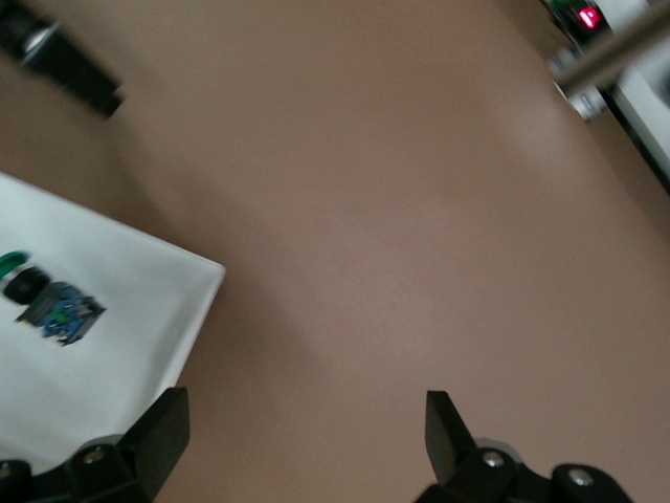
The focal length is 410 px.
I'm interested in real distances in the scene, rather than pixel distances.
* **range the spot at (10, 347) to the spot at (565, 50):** 641 millimetres
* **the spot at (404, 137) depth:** 448 millimetres
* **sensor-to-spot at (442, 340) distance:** 445 millimetres
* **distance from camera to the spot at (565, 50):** 469 millimetres
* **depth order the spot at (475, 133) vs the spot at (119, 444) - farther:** the spot at (475, 133)
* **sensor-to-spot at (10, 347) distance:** 337 millimetres
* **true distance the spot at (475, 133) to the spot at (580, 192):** 142 millimetres
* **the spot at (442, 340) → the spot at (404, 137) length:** 227 millimetres
